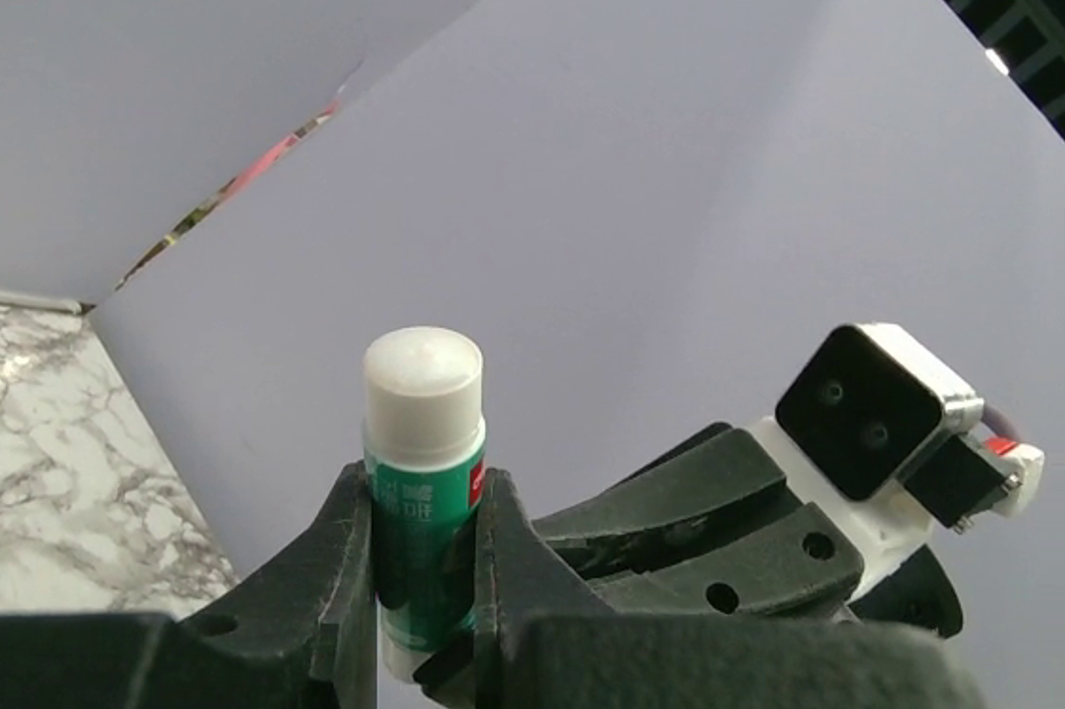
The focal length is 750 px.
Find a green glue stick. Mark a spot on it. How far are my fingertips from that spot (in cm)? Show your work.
Where the fingertips would meet: pixel (435, 484), depth ≈ 14.9 cm
Green glue stick: pixel (421, 433), depth ≈ 10.7 cm
Forward = object depth − fingertip depth = 10.7 − 14.9 = -4.2 cm
Right of the fingertips ≈ 0.0 cm
Down from the fingertips ≈ -1.3 cm
Total distance = √(forward² + right² + down²) = √((-4.2)² + 0.0² + (-1.3)²) = 4.4 cm
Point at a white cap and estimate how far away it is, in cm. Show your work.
Location: (421, 370)
Edge pixels: (422, 328), (426, 468)
Size in the image = √((426 − 422)² + (468 − 328)²) = 140 px
True size ≈ 2.1 cm
Depth = focal length × true size ÷ size in the image = 750 × 2.1 ÷ 140 = 11.2 cm
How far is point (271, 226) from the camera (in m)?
0.879
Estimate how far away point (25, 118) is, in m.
0.622
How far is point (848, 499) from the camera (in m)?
0.221
